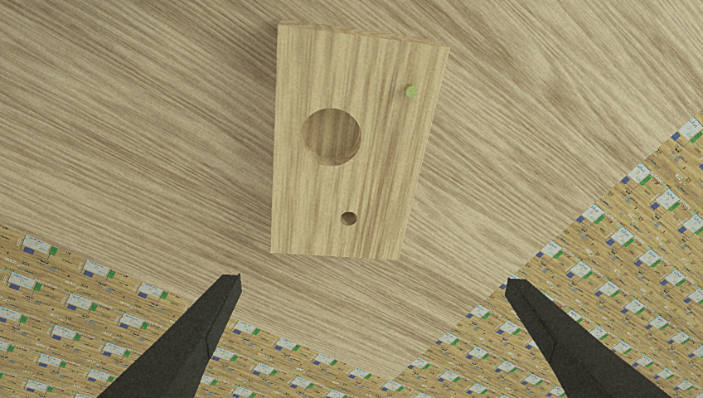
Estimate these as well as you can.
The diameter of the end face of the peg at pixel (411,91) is 0.7 centimetres.
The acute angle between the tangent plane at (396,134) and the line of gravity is 90 degrees.
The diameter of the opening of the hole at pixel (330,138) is 4.2 centimetres.
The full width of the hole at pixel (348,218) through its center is 1.3 centimetres.
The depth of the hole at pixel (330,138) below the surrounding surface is 1.7 centimetres.
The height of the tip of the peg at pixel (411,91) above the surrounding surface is 0.7 centimetres.
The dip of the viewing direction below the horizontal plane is 60 degrees.
